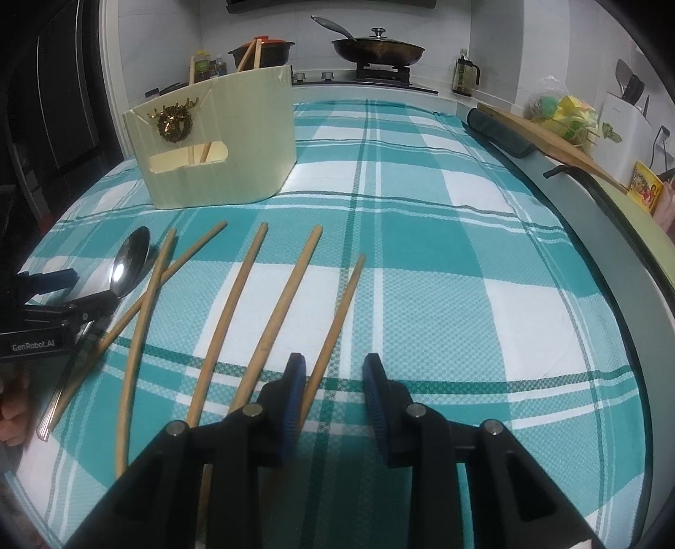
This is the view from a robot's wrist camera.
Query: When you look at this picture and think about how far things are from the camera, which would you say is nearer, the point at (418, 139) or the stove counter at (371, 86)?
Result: The point at (418, 139)
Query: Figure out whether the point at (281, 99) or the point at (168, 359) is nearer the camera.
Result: The point at (168, 359)
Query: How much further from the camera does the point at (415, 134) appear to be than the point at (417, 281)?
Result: Roughly 8.2 inches
